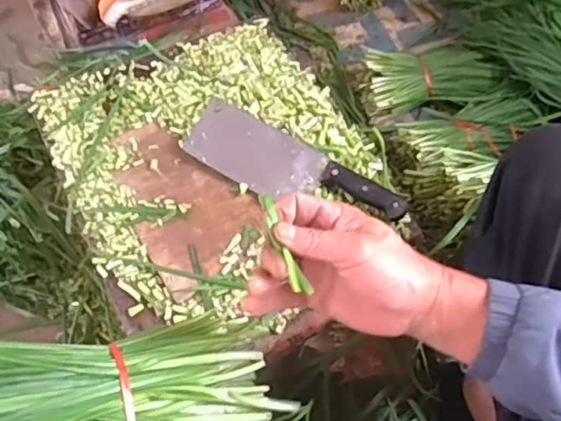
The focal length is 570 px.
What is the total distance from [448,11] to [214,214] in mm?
850

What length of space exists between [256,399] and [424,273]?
0.599 feet

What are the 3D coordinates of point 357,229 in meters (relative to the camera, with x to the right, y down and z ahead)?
(0.056, 0.014, 0.410)

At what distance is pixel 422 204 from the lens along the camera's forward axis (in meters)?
0.98

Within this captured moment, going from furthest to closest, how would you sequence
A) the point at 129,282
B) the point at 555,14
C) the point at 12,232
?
the point at 555,14, the point at 12,232, the point at 129,282

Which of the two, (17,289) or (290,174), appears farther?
(17,289)

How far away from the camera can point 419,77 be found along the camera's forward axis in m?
1.07

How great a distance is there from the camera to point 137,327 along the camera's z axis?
0.64 metres

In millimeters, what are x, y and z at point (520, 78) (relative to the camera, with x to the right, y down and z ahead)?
(456, -251, 1056)

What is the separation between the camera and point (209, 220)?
2.283 feet

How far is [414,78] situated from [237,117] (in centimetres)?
47.5

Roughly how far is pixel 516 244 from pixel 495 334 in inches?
6.43

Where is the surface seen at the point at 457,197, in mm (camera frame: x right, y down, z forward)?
(257, -18, 812)

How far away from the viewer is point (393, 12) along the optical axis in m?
1.24

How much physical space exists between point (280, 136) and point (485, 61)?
0.59 meters

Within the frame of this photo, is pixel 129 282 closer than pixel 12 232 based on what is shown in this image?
Yes

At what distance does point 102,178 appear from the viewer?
724 mm

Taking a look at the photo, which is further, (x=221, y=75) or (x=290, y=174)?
(x=221, y=75)

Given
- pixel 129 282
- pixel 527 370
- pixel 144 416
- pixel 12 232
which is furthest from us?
pixel 12 232

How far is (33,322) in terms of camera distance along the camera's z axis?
92.7 centimetres

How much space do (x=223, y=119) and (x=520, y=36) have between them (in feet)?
2.14

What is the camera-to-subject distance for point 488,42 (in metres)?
1.10

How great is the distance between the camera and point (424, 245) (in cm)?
98.4
